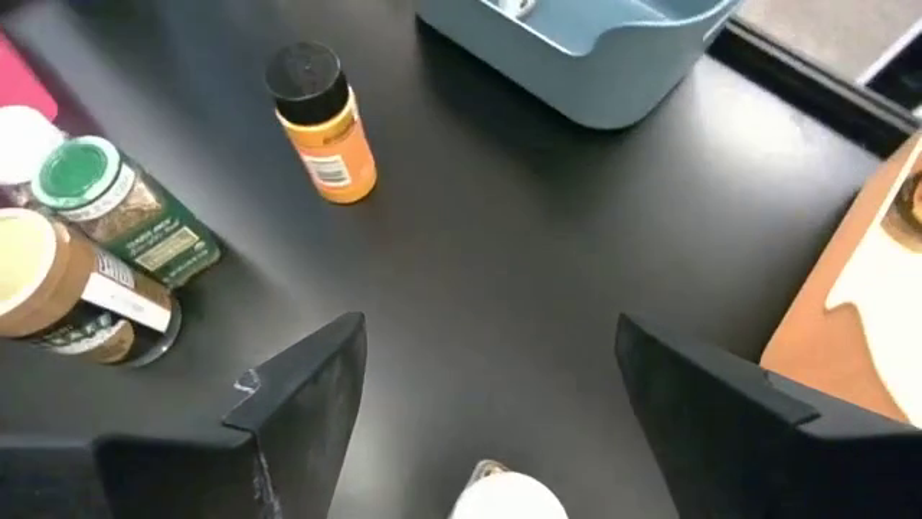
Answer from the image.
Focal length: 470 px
If I stand where the camera is, which way do I move my hand to go from the white-lidded jar to the dark lid, right or left?
left
For the dark lid to come early in a sideways sweep across the picture, which side should the sweep start on, left or right?
left
Suppose scene points in front of the lens get negative z values. Which object's z is the maximum of the two, the white-lidded jar or the dark lid?
the white-lidded jar
If the photo is rotated 90 degrees clockwise, which ends up farther left: the white-lidded jar or the dark lid?
the white-lidded jar
